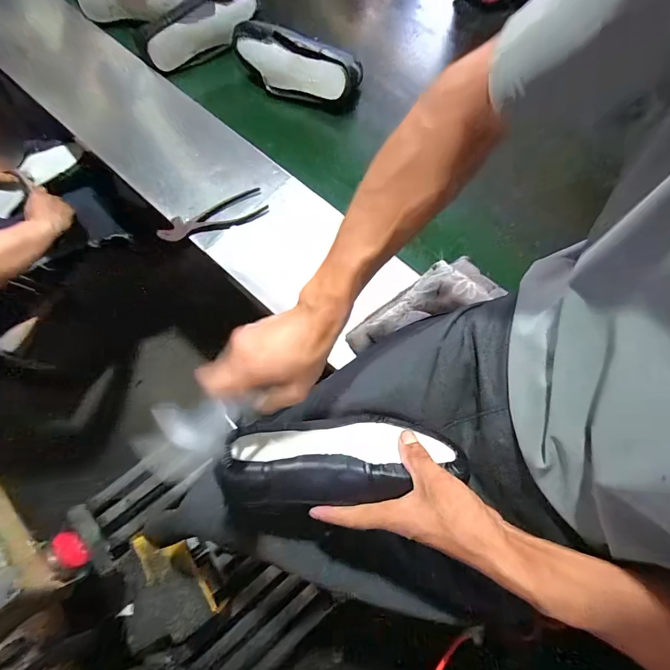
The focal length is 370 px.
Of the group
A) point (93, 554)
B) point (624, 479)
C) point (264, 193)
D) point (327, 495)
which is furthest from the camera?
point (93, 554)

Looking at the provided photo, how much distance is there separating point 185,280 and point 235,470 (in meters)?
0.836

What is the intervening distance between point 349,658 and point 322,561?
0.768 metres

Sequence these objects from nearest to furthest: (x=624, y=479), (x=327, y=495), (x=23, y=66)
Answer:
(x=624, y=479)
(x=327, y=495)
(x=23, y=66)

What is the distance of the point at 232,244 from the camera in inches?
26.50

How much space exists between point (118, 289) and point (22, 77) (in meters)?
0.755

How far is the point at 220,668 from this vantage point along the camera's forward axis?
877mm

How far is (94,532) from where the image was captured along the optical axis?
91.5cm

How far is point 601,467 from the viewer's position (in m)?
0.276

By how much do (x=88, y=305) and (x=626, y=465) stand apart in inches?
45.37

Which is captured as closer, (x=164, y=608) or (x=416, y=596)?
(x=416, y=596)

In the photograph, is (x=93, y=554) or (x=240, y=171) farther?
(x=93, y=554)

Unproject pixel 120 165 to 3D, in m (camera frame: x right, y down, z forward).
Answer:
(-0.420, -0.331, 0.724)

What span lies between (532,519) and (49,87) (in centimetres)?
167.8

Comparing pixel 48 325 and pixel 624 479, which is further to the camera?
pixel 48 325

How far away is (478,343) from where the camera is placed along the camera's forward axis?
404 mm

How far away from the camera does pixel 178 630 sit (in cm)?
76.0

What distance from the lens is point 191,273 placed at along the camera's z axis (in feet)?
3.546

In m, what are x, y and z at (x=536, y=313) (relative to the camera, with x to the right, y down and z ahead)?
(0.199, -0.021, 0.366)

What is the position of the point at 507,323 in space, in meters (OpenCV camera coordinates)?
(0.182, -0.012, 0.390)

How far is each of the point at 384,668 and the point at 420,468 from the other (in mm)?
968

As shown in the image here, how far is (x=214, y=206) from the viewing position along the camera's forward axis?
2.221 feet

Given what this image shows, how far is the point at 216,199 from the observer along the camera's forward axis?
0.691 m
